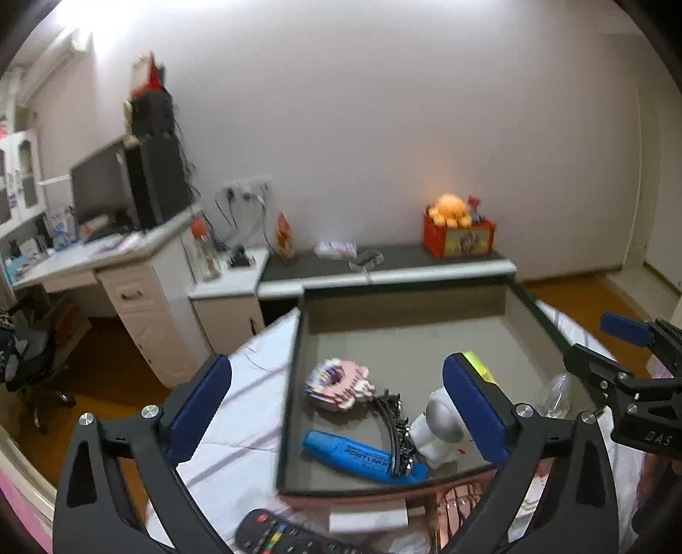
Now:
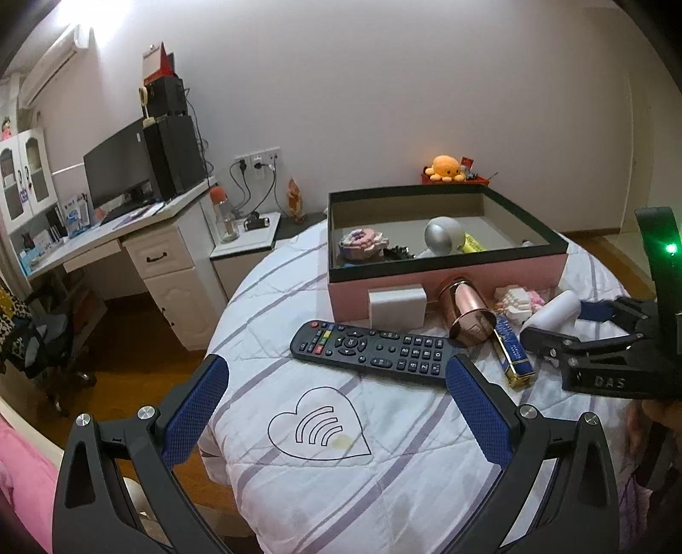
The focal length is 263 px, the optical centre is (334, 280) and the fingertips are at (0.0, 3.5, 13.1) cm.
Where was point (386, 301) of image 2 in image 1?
[353, 531]
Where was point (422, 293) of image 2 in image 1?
[404, 518]
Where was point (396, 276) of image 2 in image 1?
[370, 496]
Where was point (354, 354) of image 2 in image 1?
out of view
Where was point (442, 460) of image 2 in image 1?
out of view
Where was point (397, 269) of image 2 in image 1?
[372, 490]
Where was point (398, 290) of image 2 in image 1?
[372, 513]
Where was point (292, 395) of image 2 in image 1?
out of view
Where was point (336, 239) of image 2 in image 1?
[307, 360]
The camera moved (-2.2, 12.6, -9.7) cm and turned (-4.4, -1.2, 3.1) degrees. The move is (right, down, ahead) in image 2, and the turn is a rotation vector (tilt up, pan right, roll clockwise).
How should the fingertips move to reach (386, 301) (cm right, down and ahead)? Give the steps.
In image 1: (353, 531)
Lens distortion: too large to triangulate
Depth: about 21.4 cm
Right of the camera: about 4.4 cm
Down from the camera: about 1.7 cm
From the fingertips = (right, down, depth) - fingertips = (4.4, 1.7, 21.4) - (0.0, 3.5, 13.1) = (4.4, -1.8, 8.3) cm
Between the fingers? no
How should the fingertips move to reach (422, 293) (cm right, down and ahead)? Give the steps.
In image 1: (404, 518)
Lens distortion: too large to triangulate
Depth: about 21.3 cm
Right of the camera: about 7.5 cm
Down from the camera: about 1.1 cm
From the fingertips = (right, down, depth) - fingertips = (7.5, 1.1, 21.3) - (0.0, 3.5, 13.1) = (7.5, -2.4, 8.2) cm
Between the fingers? no
